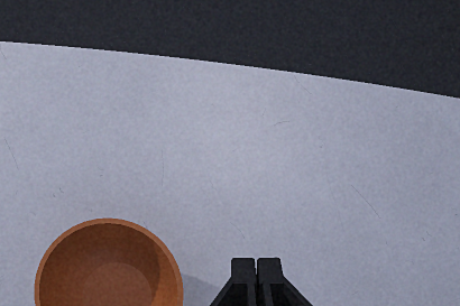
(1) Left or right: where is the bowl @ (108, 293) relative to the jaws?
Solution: Left!
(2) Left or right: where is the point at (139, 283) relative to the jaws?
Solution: Left!
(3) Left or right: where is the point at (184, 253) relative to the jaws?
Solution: Left!
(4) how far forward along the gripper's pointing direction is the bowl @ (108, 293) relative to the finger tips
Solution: 0.061m in the pointing direction.
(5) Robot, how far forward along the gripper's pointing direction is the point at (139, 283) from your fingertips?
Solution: Roughly 0.067m.
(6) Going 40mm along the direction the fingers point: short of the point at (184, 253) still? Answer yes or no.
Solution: yes
